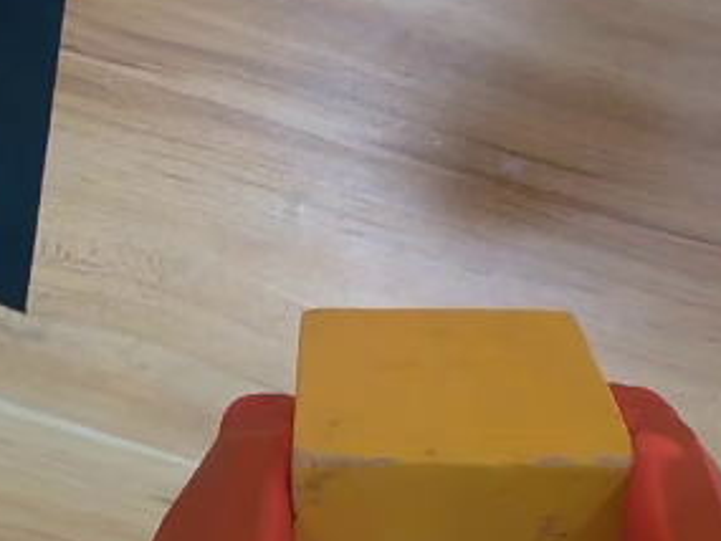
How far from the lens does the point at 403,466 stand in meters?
0.118

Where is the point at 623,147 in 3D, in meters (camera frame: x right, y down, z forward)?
(0.057, -0.026, 0.215)

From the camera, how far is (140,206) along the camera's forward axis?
239mm

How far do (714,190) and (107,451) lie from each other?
166 millimetres

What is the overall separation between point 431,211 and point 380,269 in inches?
0.73

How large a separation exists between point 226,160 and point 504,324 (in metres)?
0.106

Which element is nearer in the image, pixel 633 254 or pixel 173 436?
pixel 633 254

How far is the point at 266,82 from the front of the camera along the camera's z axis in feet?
0.736

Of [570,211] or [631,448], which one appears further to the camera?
[570,211]

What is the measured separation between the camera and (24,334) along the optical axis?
257mm

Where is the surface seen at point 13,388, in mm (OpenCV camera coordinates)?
(-91, 31, 263)

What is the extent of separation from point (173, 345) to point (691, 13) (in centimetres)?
14.2

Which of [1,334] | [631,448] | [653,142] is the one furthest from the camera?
[1,334]

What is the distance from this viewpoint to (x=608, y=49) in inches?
8.23

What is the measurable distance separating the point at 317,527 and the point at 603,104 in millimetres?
126

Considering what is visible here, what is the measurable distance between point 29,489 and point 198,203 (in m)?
0.100

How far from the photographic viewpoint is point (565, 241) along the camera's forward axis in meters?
0.224

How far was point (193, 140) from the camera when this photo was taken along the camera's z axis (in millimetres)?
232

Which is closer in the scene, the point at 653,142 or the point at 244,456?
the point at 244,456

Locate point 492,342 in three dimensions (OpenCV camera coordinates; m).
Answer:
(0.019, 0.010, 0.141)

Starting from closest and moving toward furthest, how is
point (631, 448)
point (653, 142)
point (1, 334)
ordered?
1. point (631, 448)
2. point (653, 142)
3. point (1, 334)

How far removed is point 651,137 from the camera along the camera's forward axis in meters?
0.213

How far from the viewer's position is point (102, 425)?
0.262 meters
